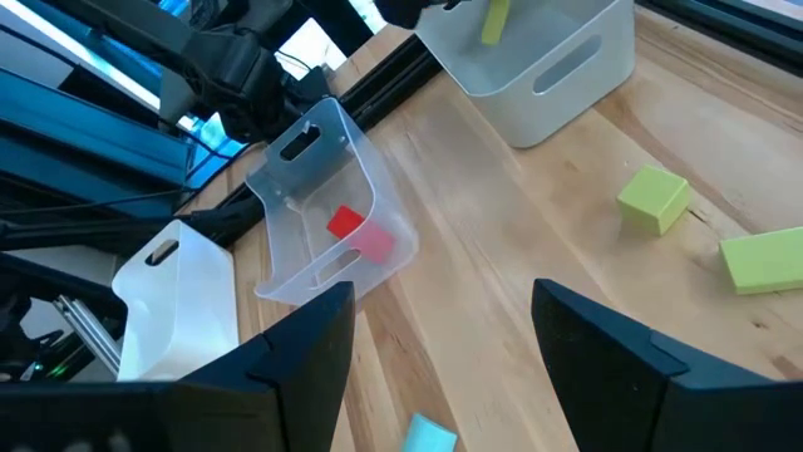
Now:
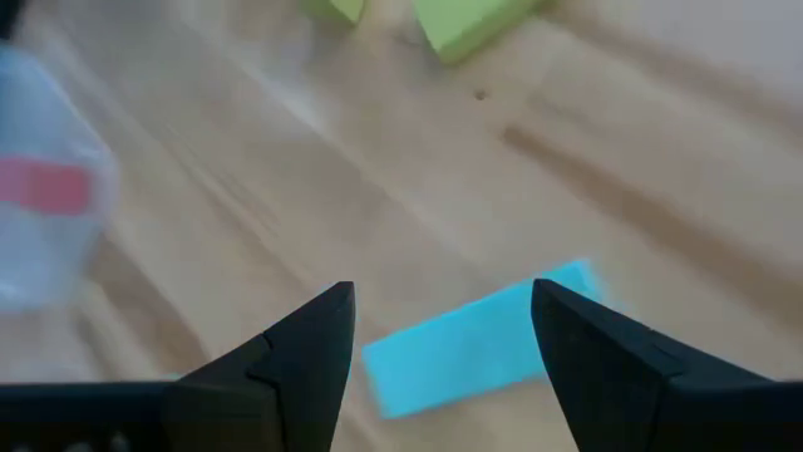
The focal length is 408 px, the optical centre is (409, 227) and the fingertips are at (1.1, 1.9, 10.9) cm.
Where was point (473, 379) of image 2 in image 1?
out of view
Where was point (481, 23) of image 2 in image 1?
[782, 284]
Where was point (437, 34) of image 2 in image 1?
[742, 277]
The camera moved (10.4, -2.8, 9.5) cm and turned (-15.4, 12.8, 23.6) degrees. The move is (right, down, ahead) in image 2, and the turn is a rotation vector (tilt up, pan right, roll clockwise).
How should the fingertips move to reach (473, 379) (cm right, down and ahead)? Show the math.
Match in image 1: out of view, so can't triangulate
Estimated depth ≈ 14.2 cm
Right of the camera = (x - centre x) × depth / focal length = (473 - 409) × 14.2 / 408 = 2.2 cm
Down from the camera = (y - centre y) × depth / focal length = (379 - 227) × 14.2 / 408 = 5.3 cm
From the fingertips = (right, down, depth) - fingertips = (2.2, 5.3, 14.2) - (1.1, 1.9, 10.9) = (1.1, 3.4, 3.3) cm
Between the fingers? no
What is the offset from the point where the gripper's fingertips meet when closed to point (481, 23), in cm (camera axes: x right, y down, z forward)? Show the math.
Match in image 1: (782, 284)
Lens distortion: small
Corrected for the turn = (782, 284) rotated by (15.4, -12.8, -23.6) degrees = (626, 56)
Parallax in x = 626 - 481 = 145 px
Pixels from centre = 626 - 409 = 217 px
Depth = (focal length × move right - pixels from centre × move ahead) / parallax = (408 × 10.4 - 217 × 9.5) / 145 = (4243.2 - 2061.5) / 145 = 2181.7 / 145 = 15.0 cm
Right of the camera = (x - centre x) × depth / focal length = (481 - 409) × 15.0 / 408 = 2.6 cm
Down from the camera = (y - centre y) × depth / focal length = (23 - 227) × 15.0 / 408 = -7.5 cm
From the fingertips = (right, down, depth) - fingertips = (2.6, -7.5, 15.0) - (1.1, 1.9, 10.9) = (1.5, -9.4, 4.1) cm
Between the fingers? no
